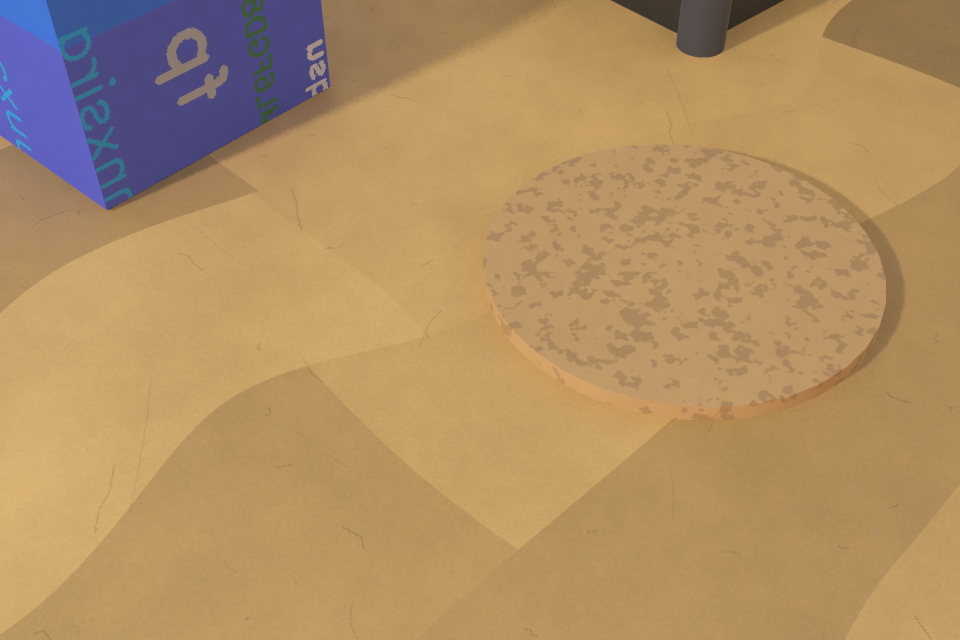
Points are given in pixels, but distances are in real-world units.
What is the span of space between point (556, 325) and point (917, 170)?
11.2cm

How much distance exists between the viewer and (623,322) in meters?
0.245

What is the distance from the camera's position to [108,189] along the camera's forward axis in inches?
10.87

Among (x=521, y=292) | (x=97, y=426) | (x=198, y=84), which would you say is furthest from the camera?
(x=198, y=84)

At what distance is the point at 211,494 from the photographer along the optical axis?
21.7 centimetres

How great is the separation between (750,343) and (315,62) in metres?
0.143

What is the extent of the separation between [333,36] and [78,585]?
0.626 ft

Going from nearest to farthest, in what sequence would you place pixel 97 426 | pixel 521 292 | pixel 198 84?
pixel 97 426 → pixel 521 292 → pixel 198 84

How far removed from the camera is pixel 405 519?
0.699 feet

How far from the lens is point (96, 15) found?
0.824 ft

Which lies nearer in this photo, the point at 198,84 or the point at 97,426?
the point at 97,426

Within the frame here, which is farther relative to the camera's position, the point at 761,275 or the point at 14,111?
the point at 14,111

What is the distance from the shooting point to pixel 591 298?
0.822 feet

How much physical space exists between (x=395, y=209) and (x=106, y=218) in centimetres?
7.0

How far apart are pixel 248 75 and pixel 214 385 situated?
0.309 feet

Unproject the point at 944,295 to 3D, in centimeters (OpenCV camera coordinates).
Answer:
(10.4, -0.5, 25.7)

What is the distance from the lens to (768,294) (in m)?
0.251

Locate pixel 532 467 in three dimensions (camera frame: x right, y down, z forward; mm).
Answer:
(10, 28, 222)

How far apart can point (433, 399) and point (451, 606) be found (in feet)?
0.160

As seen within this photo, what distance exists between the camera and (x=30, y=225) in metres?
0.276

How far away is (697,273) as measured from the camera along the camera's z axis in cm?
25.6

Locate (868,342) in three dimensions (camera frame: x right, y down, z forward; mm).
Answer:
(81, 5, 240)

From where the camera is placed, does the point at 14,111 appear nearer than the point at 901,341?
No
